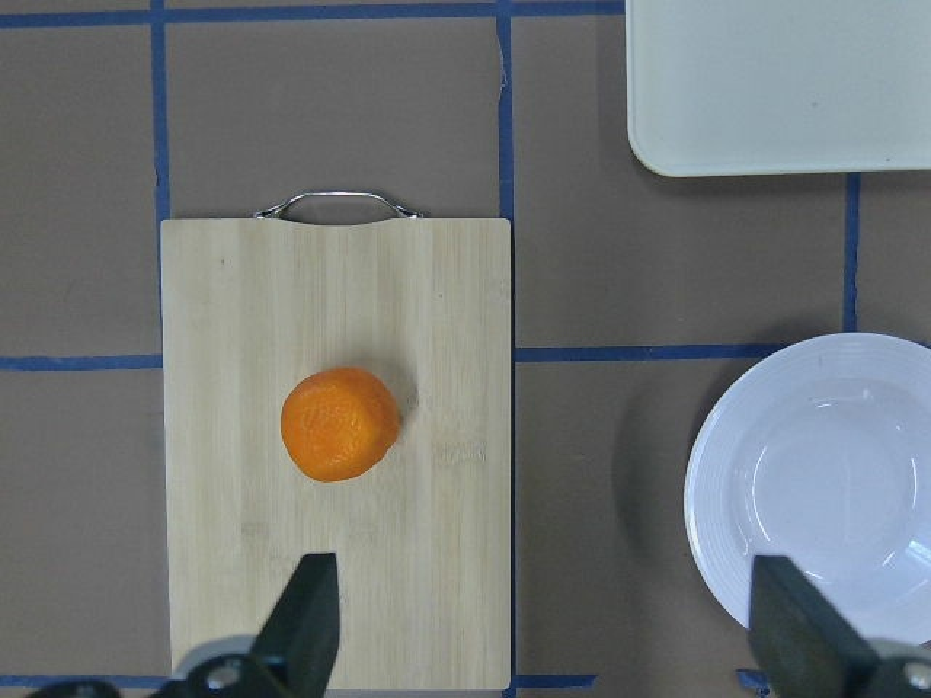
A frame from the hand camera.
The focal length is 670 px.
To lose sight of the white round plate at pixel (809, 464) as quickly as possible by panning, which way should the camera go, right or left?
left
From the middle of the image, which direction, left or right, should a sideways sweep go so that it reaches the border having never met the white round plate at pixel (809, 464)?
left
